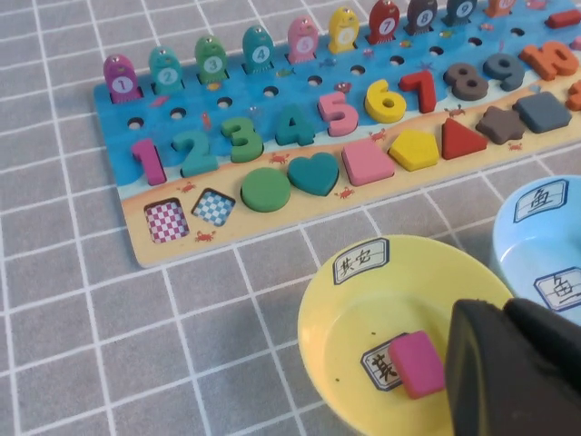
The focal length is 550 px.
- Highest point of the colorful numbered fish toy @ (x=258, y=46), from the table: 4 centimetres
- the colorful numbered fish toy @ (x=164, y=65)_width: 2 centimetres
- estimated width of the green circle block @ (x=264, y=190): 3 centimetres
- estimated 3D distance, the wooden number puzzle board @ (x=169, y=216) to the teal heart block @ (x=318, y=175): 11 centimetres
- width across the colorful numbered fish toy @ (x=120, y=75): 2 centimetres
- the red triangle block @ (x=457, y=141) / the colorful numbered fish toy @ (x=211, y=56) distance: 20 centimetres
